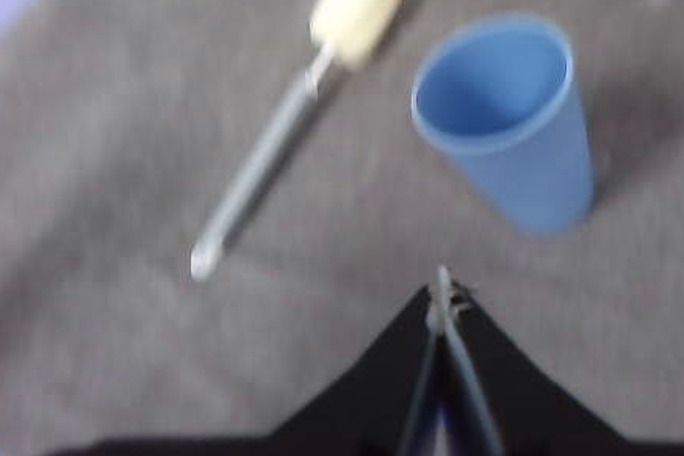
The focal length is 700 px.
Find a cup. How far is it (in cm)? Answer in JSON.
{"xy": [495, 102], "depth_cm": 39.7}
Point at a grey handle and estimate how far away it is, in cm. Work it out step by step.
Location: (299, 99)
Edge pixels: (193, 275), (314, 77)
Size in pixels = sqrt((314 - 193)**2 + (275 - 77)**2) = 232 px
Physical size ~ 17.1 cm
Distance from the camera = focal length * physical size / size in pixels = 700 * 17.1 / 232 = 51.6 cm
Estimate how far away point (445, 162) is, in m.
0.471
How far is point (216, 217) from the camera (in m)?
0.512
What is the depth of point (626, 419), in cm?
33.7
